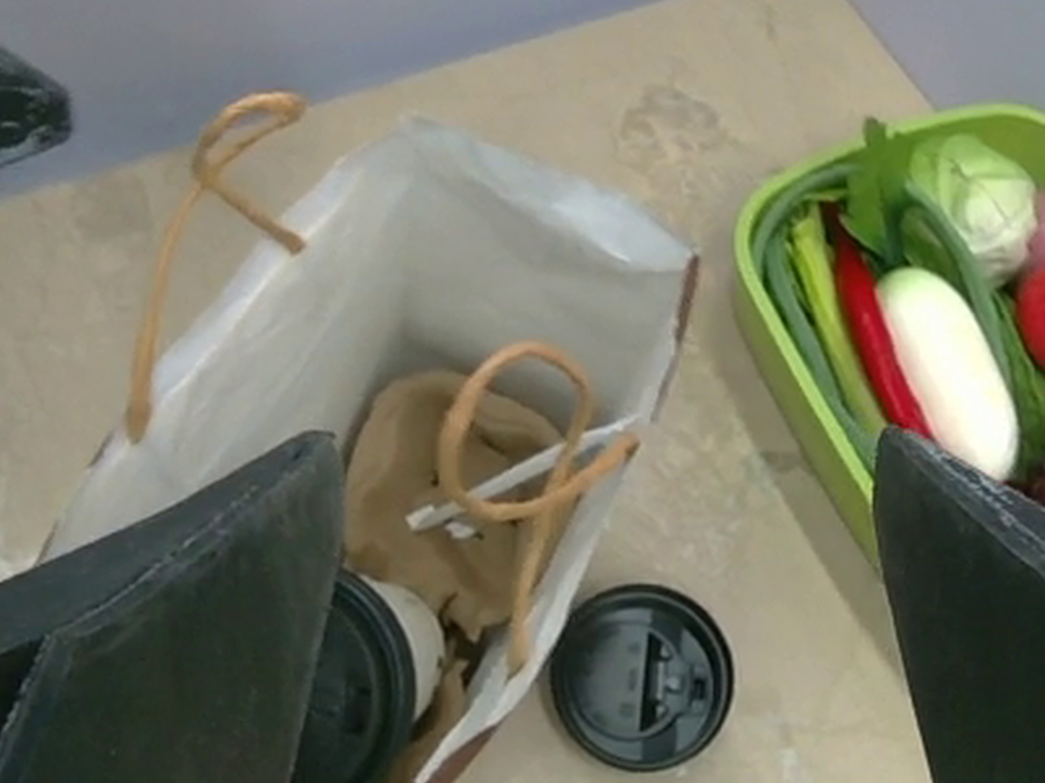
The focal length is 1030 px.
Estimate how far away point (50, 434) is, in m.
0.541
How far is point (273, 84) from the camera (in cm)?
68.4
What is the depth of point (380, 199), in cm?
36.0
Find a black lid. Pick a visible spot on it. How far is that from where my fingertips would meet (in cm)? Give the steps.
Where the fingertips would meet: at (607, 452), depth ~ 14.9 cm
Black lid: at (643, 664), depth ~ 53.0 cm
Forward = object depth - fingertip depth = 53.0 - 14.9 = 38.1 cm
Right of the fingertips ~ 1.5 cm
Down from the fingertips ~ 15.5 cm
Total distance = sqrt(forward**2 + right**2 + down**2) = sqrt(38.1**2 + 1.5**2 + 15.5**2) = 41.2 cm
